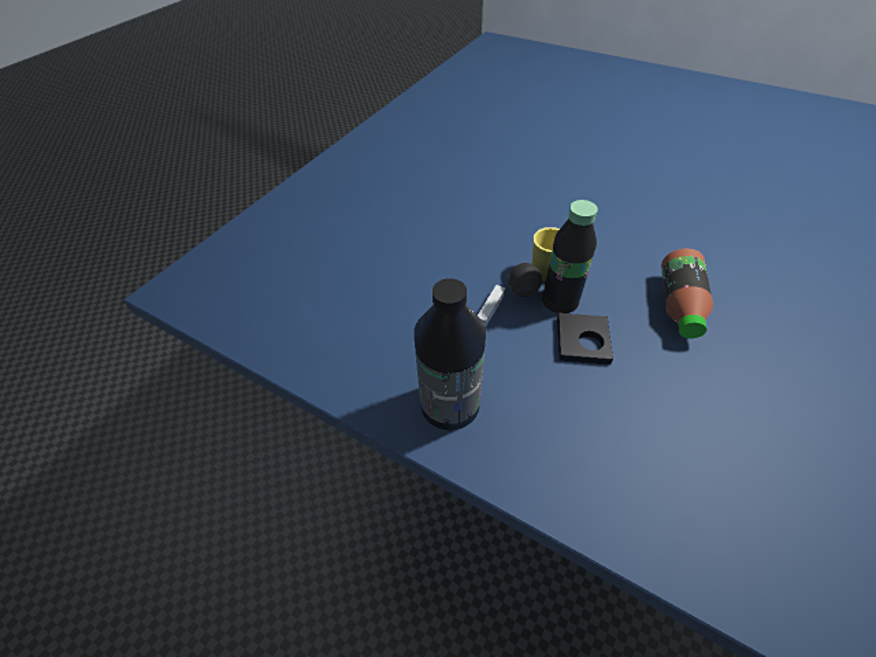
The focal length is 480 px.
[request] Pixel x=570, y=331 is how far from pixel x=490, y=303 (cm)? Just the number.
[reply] 10.9
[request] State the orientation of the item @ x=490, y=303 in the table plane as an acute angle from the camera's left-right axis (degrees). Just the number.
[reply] 62
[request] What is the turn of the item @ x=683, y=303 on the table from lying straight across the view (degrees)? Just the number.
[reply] 78
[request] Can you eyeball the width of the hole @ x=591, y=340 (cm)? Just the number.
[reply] 3.1
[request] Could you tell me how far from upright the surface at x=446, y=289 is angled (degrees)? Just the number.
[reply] 90
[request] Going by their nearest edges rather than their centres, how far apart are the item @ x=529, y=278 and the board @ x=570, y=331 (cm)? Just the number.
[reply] 4.2
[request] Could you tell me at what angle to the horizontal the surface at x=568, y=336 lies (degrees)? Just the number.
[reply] 0
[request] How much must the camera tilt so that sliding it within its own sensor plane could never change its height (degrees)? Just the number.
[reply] 40
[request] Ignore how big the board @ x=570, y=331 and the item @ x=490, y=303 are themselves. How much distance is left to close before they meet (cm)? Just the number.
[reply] 7.9
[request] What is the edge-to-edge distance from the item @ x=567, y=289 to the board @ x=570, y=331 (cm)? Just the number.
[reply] 0.9
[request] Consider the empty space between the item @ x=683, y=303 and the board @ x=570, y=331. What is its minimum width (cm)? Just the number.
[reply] 7.5
